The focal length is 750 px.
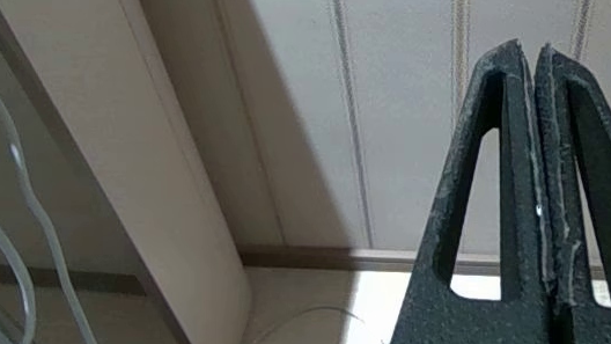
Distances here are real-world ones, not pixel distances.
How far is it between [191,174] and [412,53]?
0.275 metres

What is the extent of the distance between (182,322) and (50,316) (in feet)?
1.186

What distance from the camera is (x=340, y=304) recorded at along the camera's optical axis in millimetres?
1042

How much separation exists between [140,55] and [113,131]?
83 millimetres

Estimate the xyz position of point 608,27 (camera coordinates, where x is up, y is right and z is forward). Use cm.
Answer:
(13.8, 28.9, 66.8)

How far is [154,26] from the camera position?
0.774m

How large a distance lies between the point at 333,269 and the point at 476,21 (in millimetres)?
489

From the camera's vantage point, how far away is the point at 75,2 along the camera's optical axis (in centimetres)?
60.4

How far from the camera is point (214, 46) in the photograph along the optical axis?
0.782m

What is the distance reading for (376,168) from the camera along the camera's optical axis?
904 mm

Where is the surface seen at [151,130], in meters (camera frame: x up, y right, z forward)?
(0.041, -0.140, 0.747)

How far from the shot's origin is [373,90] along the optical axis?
794 millimetres

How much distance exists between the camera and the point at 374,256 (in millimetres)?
1055

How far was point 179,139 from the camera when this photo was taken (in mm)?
812

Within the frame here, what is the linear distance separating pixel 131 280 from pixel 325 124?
433 millimetres

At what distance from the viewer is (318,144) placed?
885mm

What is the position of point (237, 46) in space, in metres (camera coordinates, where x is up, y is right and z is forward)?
(0.128, -0.065, 0.776)
